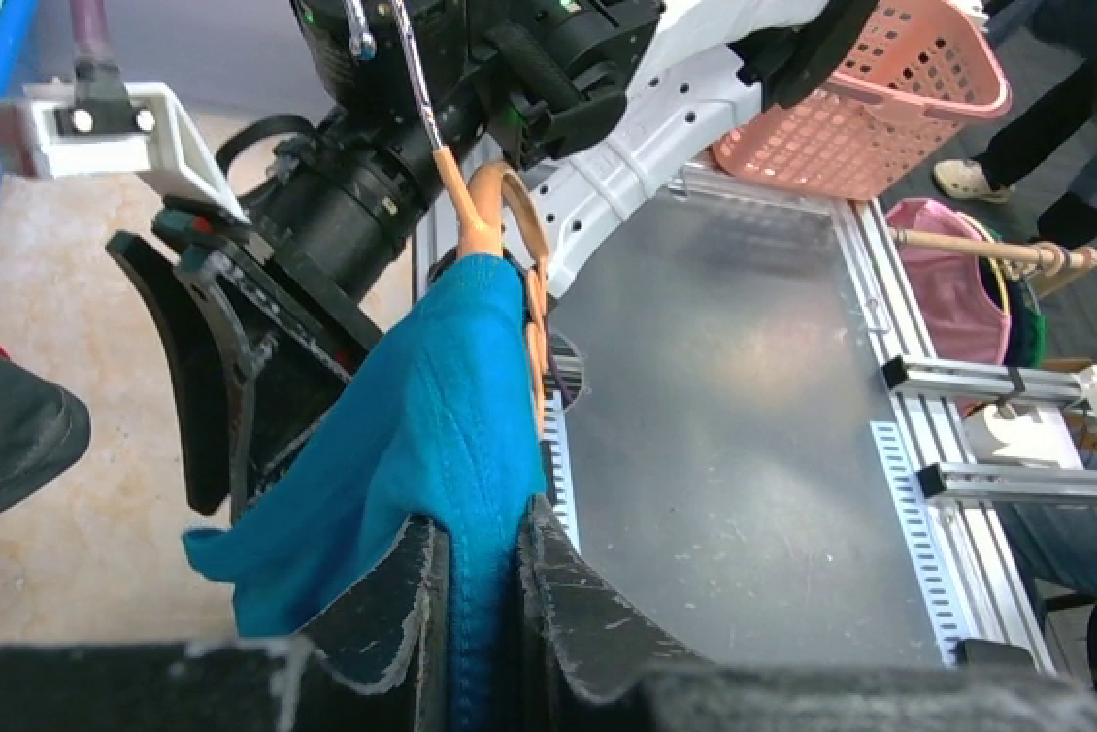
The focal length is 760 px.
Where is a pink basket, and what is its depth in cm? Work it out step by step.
Location: (923, 74)
Edge pixels: (791, 189), (973, 26)
Size in the image = sqrt((973 - 791)^2 + (189 - 26)^2) = 244 px
Actual size ≈ 27.1 cm
Distance from the camera = focal length * actual size / size in the image = 760 * 27.1 / 244 = 84.4 cm
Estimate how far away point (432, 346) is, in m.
0.155
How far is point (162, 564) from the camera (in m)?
0.526
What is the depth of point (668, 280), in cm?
78.8
